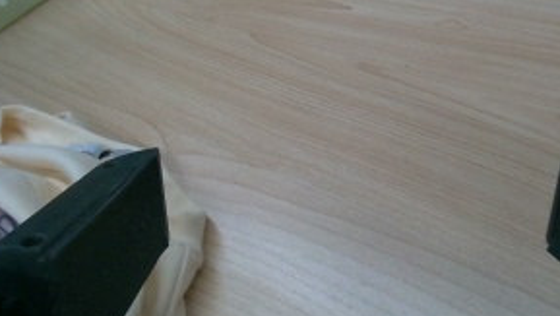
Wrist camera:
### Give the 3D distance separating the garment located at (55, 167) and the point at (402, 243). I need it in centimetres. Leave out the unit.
16.4

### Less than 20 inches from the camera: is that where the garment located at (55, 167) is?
Yes.

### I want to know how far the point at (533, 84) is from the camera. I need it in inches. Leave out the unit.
8.6

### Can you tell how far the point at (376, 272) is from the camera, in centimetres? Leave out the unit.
18.2

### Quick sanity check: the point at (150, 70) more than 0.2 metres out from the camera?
Yes.

